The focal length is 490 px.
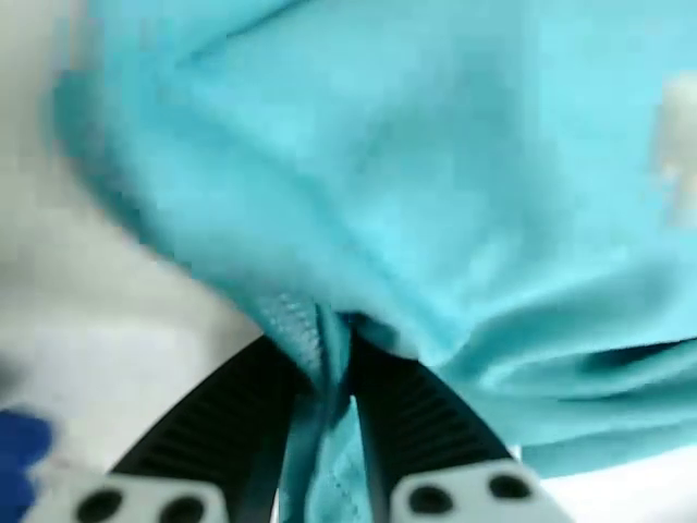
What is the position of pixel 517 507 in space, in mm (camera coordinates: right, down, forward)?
(24, 35, 71)

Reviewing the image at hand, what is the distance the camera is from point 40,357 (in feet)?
0.388

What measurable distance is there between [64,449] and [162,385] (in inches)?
1.57

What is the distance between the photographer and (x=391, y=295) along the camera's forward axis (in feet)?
0.383

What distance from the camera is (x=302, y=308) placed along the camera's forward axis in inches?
4.51

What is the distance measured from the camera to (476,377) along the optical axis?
0.132 metres

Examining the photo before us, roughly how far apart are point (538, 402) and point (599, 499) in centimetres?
8.8

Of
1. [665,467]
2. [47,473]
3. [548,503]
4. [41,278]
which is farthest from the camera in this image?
[665,467]

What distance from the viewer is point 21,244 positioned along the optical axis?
9.8 cm

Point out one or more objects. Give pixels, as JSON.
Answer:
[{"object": "teal shirt", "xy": [436, 163]}]

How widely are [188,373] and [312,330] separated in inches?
1.45

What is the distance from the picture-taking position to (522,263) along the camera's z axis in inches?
4.63

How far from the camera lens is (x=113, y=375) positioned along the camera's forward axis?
0.409 feet

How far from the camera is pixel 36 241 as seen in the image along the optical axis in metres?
0.098

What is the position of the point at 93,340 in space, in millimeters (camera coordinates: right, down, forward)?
(-60, 19, 117)

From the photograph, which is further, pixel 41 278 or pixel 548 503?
pixel 41 278

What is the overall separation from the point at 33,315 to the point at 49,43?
6.1 cm

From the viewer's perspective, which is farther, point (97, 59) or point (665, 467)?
point (665, 467)
